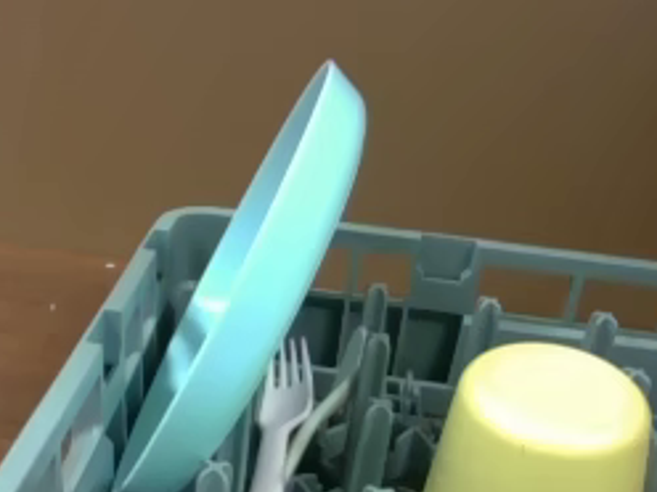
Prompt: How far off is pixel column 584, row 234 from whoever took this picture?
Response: 23.8in

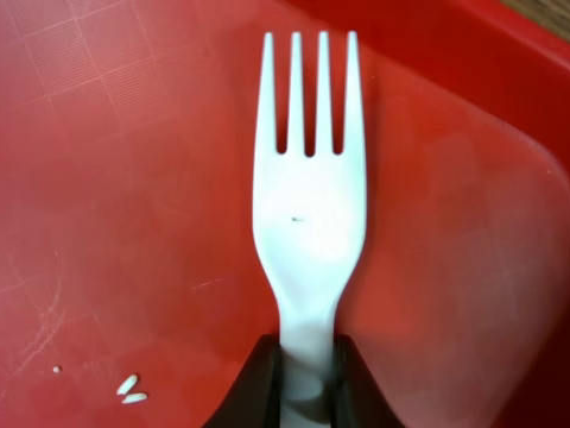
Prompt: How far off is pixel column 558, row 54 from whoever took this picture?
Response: 2.6in

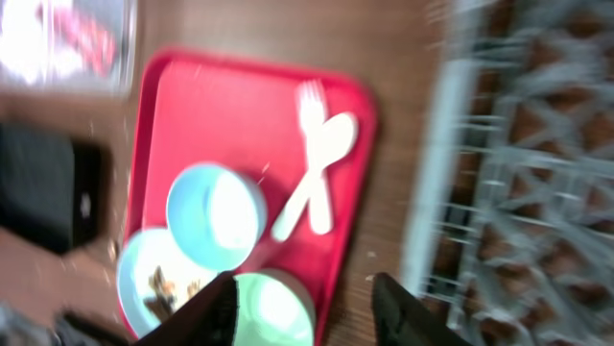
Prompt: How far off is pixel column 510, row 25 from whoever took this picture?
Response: 10.0in

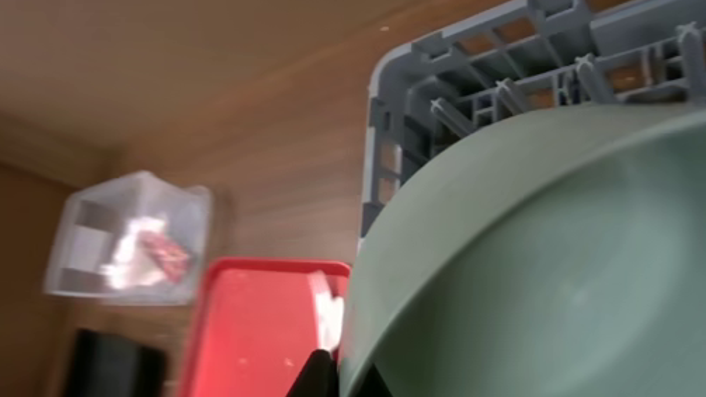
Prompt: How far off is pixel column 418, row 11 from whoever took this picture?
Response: 21.0in

